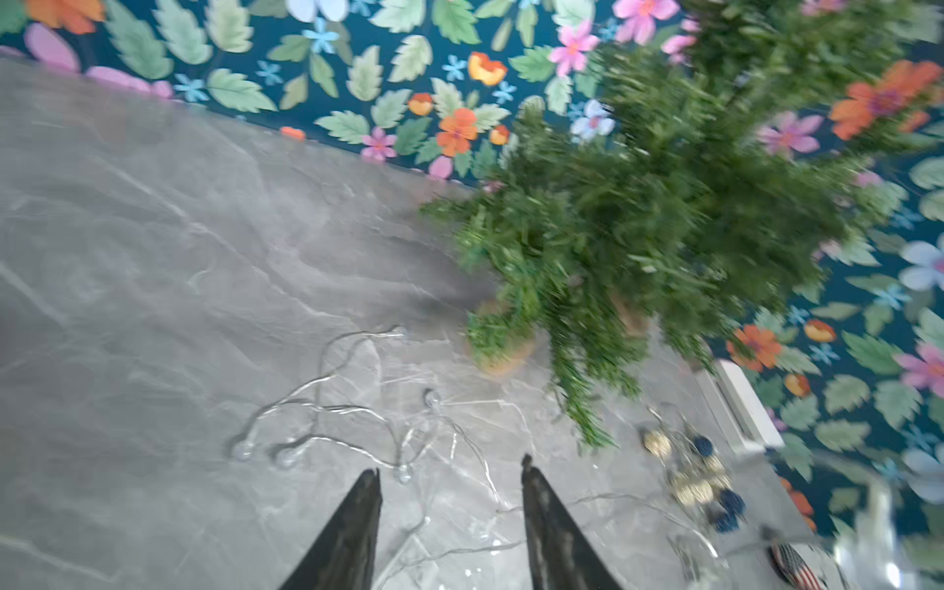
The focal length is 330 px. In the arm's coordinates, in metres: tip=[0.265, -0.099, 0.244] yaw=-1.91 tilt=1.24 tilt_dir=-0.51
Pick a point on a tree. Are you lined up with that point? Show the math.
Tree: pixel (690, 204)
Where the gripper would land if lowered vertically: (320, 563)
Error right in the picture ≈ 0.150 m
Error up in the picture ≈ 0.165 m
Picture right, in the arm's axes = (cos(yaw), sin(yaw)) = (cos(-1.91), sin(-1.91)) = (-0.333, -0.943)
Picture up, in the arm's axes = (-sin(yaw), cos(yaw)) = (0.943, -0.333)
Move = error right × picture right + error up × picture up = 0.150 × (-0.333, -0.943) + 0.165 × (0.943, -0.333) = (0.106, -0.196) m
Target = tip + move = (0.265, -0.099) + (0.106, -0.196) = (0.371, -0.295) m
Distance to move = √(0.106² + (-0.196)²) = 0.223 m
Lined up (within 0.02 m)? 0.223 ≥ 0.02, so no
